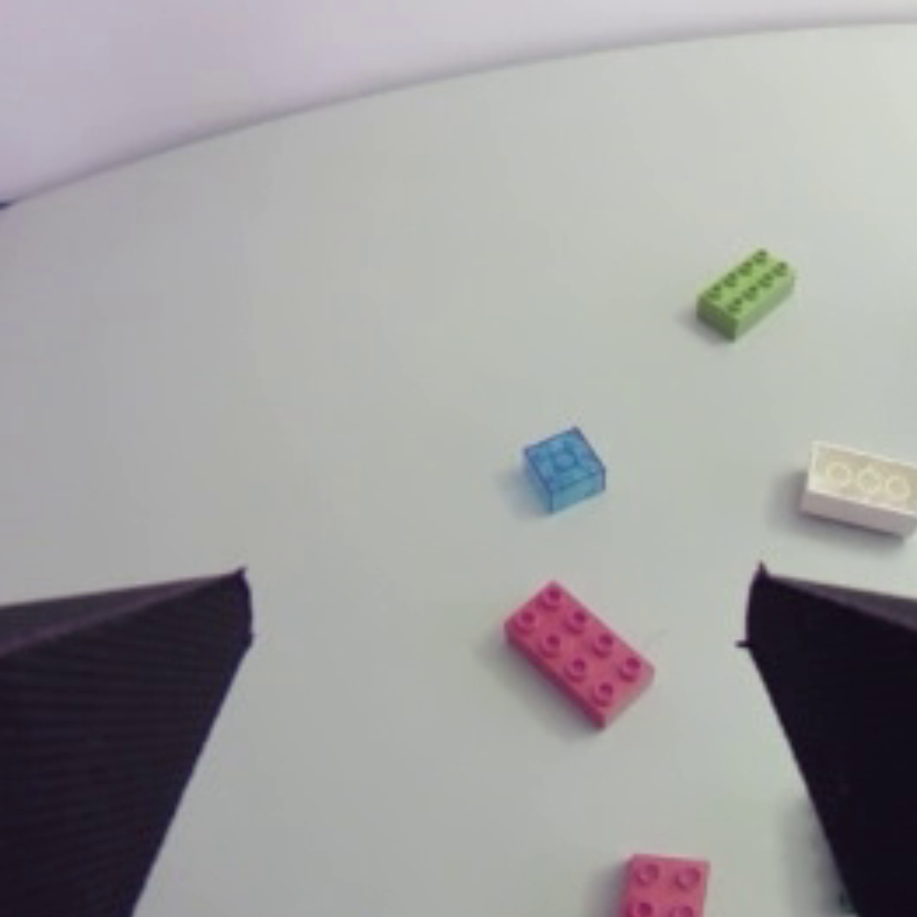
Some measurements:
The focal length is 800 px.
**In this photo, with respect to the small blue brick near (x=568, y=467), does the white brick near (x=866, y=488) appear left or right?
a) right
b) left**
a)

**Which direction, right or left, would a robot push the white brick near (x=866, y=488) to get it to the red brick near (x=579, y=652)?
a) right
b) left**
b)

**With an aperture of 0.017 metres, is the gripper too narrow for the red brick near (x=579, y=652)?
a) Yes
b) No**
a)

